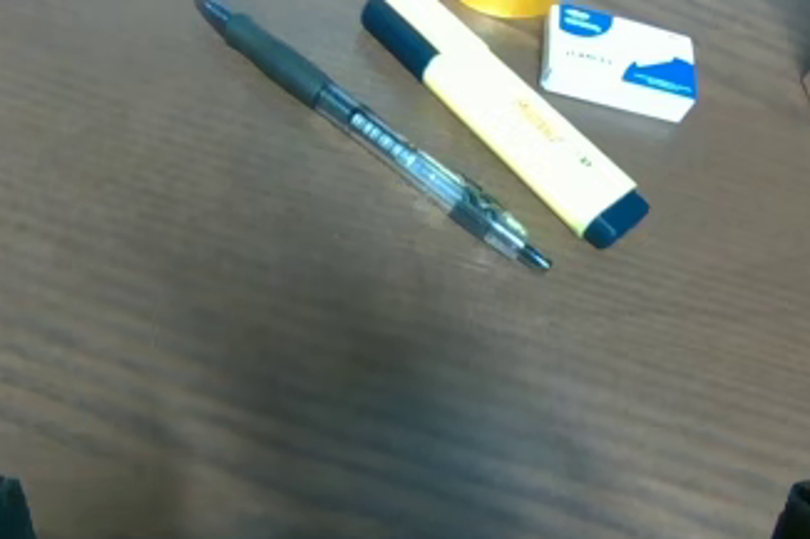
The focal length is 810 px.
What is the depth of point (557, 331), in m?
0.233
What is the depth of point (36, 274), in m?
0.209
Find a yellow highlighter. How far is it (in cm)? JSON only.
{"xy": [525, 130], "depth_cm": 25.5}
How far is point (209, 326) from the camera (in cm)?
21.2
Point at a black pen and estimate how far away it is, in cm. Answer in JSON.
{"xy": [294, 73], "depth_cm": 25.5}
